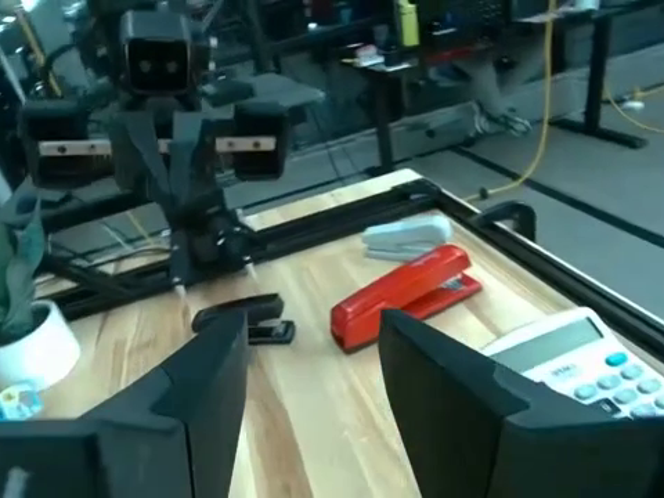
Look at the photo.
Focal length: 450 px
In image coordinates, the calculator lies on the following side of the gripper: right.
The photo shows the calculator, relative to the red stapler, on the right.
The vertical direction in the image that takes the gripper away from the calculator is up.
